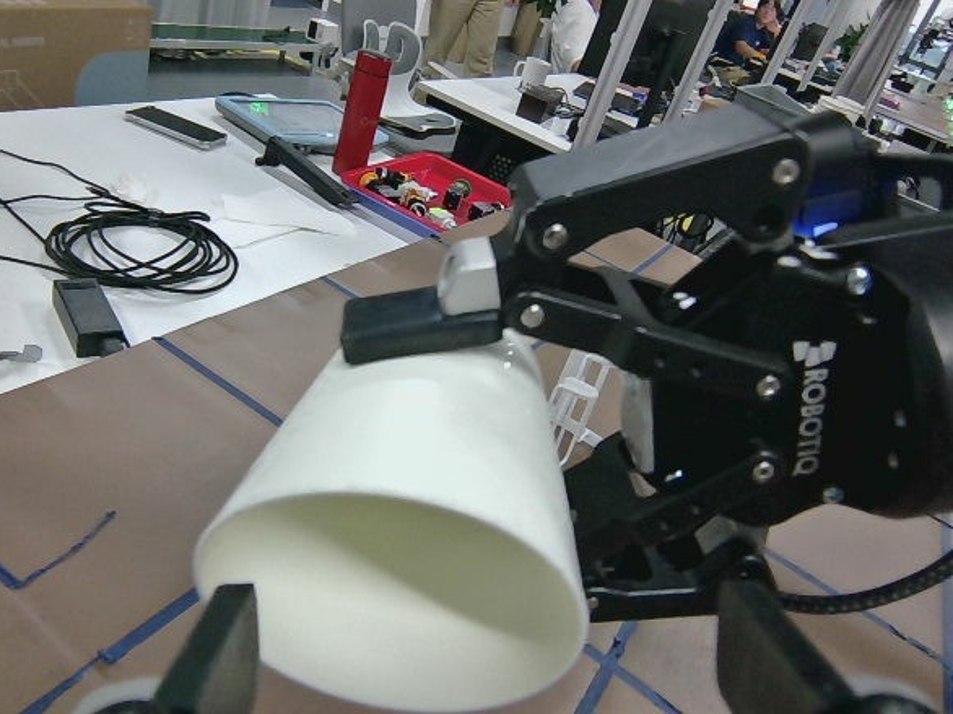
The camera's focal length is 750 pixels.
You're trying to reach the cup at 397,531. Move left or right? Answer in JSON. -> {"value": "left"}
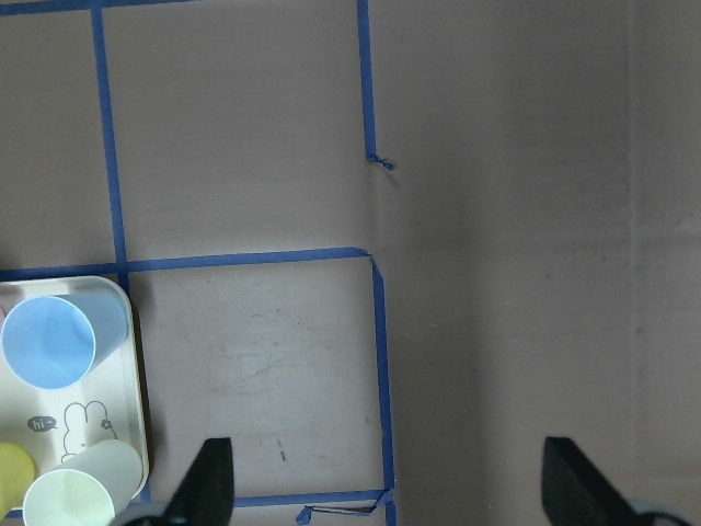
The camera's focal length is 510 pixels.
You're trying to reach the cup at 91,498. Move left or right? Answer in JSON. -> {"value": "left"}
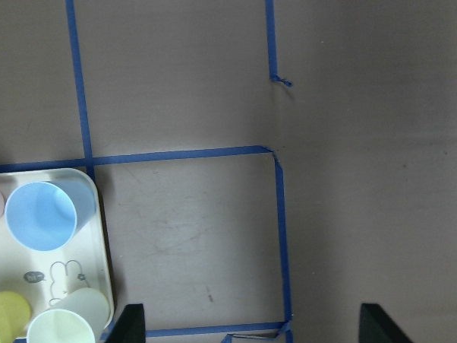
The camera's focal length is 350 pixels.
You're trying to reach the cup at 6,308. Move left or right? Answer in JSON. -> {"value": "left"}
